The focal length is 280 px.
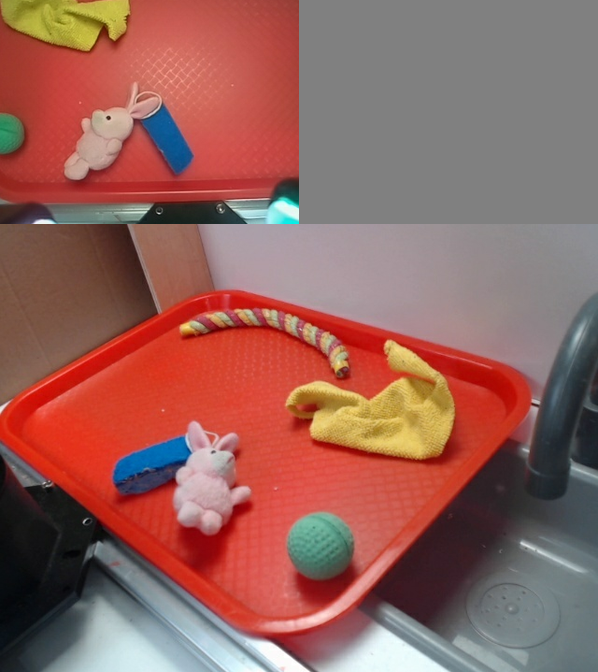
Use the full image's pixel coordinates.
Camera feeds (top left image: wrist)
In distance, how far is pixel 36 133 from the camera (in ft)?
0.963

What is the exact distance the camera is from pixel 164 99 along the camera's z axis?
0.950ft

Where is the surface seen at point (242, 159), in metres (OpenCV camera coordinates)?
(0.093, 0.047, 0.279)

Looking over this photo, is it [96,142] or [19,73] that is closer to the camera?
[96,142]

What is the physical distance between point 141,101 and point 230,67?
0.100 m

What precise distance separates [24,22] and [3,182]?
0.545ft

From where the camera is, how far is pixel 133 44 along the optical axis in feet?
0.977

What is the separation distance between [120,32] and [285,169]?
0.215 metres

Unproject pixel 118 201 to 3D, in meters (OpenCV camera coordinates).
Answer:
(-0.031, 0.086, 0.273)

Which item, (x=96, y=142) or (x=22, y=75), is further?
(x=22, y=75)

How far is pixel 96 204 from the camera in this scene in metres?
0.279

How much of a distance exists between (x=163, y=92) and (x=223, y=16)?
0.103 metres

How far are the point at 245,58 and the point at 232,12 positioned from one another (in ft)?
0.167

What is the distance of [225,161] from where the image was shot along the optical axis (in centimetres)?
27.9

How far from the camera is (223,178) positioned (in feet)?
0.911

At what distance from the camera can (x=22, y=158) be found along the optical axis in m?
0.292

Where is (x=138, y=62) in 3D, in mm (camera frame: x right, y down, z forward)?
(-11, -51, 295)

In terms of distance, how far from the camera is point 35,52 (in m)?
0.303

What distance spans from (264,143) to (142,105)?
5.09 inches

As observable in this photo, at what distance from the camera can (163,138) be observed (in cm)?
27.0
